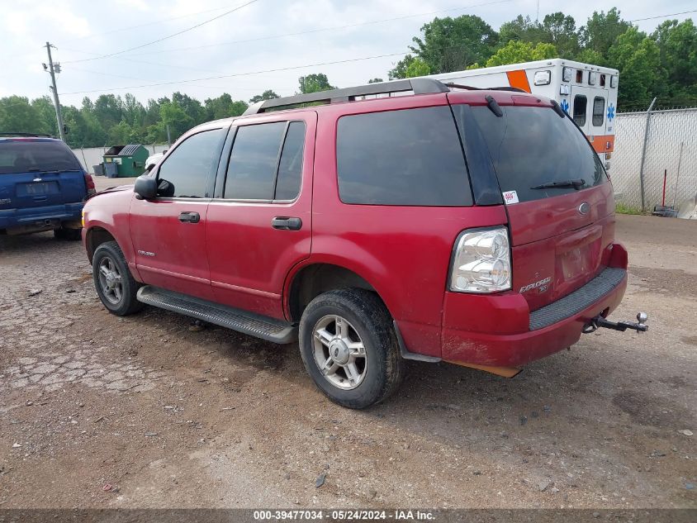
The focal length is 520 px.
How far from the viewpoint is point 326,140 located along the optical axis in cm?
338

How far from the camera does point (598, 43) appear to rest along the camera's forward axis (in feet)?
234

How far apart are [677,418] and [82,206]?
29.5ft

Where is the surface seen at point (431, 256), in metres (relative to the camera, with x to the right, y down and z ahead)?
(0.44, -0.03, 2.78)

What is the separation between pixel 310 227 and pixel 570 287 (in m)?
1.65

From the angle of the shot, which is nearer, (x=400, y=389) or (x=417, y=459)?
(x=417, y=459)

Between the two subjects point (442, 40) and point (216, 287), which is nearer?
point (216, 287)

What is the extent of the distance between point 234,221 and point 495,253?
77.7 inches

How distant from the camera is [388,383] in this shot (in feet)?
10.4

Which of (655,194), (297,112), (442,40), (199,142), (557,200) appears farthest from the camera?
(442,40)

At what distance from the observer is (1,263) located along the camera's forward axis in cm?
814

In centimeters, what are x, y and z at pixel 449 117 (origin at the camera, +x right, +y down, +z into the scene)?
(55, -78, 284)

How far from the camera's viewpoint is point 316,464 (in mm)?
2875

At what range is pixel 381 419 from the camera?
3.30 metres

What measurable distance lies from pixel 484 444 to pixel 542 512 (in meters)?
0.59

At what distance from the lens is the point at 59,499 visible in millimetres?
2665

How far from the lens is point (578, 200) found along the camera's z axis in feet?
10.4

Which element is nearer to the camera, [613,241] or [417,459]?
[417,459]

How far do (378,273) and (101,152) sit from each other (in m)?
55.2

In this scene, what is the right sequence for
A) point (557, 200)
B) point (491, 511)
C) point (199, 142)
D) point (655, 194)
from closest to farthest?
point (491, 511)
point (557, 200)
point (199, 142)
point (655, 194)

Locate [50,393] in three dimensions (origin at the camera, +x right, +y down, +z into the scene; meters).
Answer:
(-2.16, 0.96, 3.79)

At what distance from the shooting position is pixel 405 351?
121 inches

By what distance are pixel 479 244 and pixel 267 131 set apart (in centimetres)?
190
